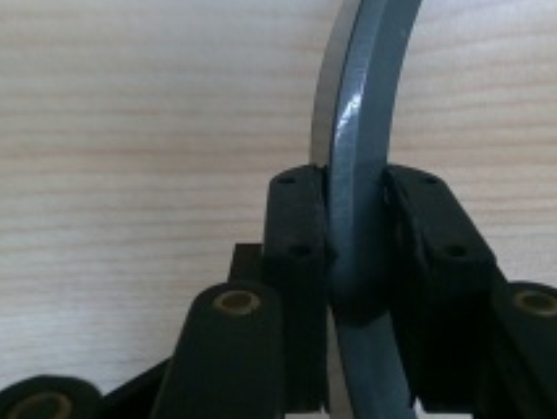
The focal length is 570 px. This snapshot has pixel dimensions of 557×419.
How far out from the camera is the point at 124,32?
16.1 cm

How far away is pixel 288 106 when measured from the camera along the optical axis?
17.0 centimetres

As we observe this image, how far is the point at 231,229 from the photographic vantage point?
6.68 inches

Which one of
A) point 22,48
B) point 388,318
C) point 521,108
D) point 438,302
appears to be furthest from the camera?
point 521,108

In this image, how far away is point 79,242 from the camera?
0.16 metres

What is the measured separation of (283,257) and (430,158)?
4.40 inches

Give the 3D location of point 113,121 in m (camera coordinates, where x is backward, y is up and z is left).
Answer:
(-0.162, 0.025, 0.047)

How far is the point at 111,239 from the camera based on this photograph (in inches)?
6.48

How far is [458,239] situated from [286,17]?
109 mm

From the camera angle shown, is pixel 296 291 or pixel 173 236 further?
pixel 173 236

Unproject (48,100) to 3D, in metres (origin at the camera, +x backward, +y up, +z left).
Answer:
(-0.159, 0.030, 0.064)

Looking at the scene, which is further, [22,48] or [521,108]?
[521,108]

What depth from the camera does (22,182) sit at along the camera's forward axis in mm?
160

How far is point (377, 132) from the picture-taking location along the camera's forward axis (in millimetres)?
104

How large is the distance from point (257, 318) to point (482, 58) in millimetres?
140

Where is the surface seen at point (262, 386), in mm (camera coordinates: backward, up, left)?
(-60, -18, 2)

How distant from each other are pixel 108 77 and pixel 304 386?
113 millimetres

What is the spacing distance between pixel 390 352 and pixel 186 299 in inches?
3.36

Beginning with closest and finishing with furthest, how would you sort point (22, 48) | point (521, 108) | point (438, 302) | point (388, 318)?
1. point (438, 302)
2. point (388, 318)
3. point (22, 48)
4. point (521, 108)

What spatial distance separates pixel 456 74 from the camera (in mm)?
177

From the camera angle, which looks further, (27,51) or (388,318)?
(27,51)

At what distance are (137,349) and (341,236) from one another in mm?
92

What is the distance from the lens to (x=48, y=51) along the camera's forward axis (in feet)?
0.52
